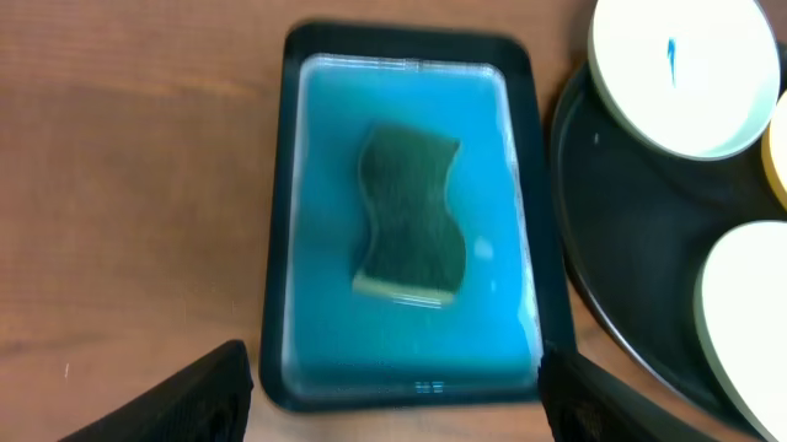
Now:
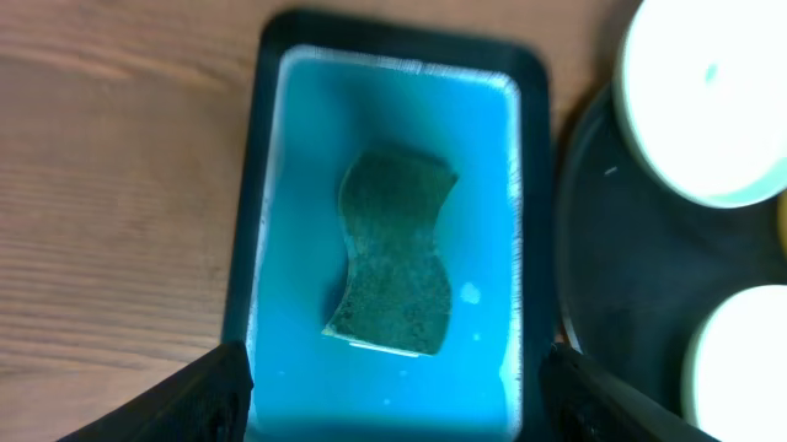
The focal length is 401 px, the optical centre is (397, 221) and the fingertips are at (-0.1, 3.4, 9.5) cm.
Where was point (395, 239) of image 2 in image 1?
[410, 199]
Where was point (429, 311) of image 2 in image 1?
[447, 258]
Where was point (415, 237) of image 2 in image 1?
[427, 196]
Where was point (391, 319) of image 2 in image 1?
[413, 265]
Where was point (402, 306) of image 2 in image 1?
[422, 254]
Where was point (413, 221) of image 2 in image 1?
[425, 183]
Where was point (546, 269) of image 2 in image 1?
[548, 219]
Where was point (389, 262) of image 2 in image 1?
[406, 218]
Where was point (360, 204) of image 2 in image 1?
[377, 172]
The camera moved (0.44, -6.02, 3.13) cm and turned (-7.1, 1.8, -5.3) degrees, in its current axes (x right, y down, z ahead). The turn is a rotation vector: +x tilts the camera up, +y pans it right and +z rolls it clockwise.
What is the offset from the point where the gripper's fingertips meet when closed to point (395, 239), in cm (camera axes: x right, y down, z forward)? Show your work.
Same point in image 1: (410, 199)
Lens distortion: small
Without the rotation = (410, 199) rotated by (7.1, -1.8, 5.3) degrees = (402, 149)
Parallax in y = 149 - 239 = -90 px
Pixels from centre = 149 - 221 = -72 px
Depth = (focal length * move down - pixels from centre * move ahead) / parallax = (401 * (-6.02) - (-72) * 3.13) / (-90) = (-2414.02 - (-225.36)) / (-90) = -2188.66 / (-90) = 24.3 cm
Right of the camera = (x - centre x) * depth / focal length = (395 - 397) * 24.3 / 401 = -0.1 cm
Down from the camera = (y - centre y) * depth / focal length = (239 - 221) * 24.3 / 401 = 1.1 cm
Offset = (right, down, depth) - fingertips = (-0.1, 1.1, 24.3) - (-0.1, 3.4, 9.5) = (0.0, -2.3, 14.8) cm
Is that point where the fingertips would close? no
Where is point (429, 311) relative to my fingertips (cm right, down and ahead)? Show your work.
Same point in image 1: (447, 258)
Lens distortion: small
Without the rotation = (447, 258) rotated by (7.1, -1.8, 5.3) degrees = (433, 212)
Parallax in y = 212 - 311 = -99 px
Pixels from centre = 212 - 221 = -9 px
Depth = (focal length * move down - pixels from centre * move ahead) / parallax = (401 * (-6.02) - (-9) * 3.13) / (-99) = (-2414.02 - (-28.17)) / (-99) = -2385.85 / (-99) = 24.1 cm
Right of the camera = (x - centre x) * depth / focal length = (429 - 397) * 24.1 / 401 = 1.9 cm
Down from the camera = (y - centre y) * depth / focal length = (311 - 221) * 24.1 / 401 = 5.4 cm
Offset = (right, down, depth) - fingertips = (1.9, 5.4, 24.1) - (-0.1, 3.4, 9.5) = (2.0, 2.0, 14.6) cm
Is that point where the fingertips would close? no
